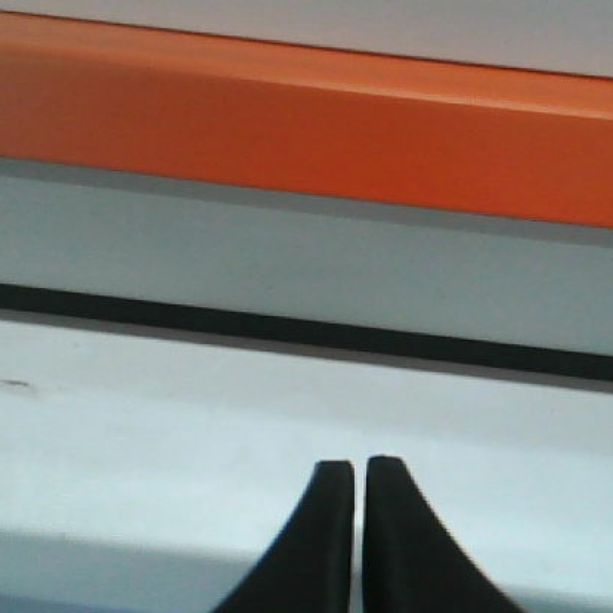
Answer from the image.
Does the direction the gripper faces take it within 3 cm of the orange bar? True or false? False
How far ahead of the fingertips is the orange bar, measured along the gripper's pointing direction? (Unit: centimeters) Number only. 4.6
